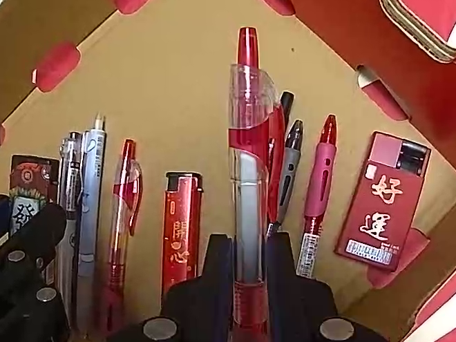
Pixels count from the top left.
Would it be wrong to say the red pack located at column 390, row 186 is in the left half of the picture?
yes
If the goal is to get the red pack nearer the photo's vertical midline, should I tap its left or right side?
right
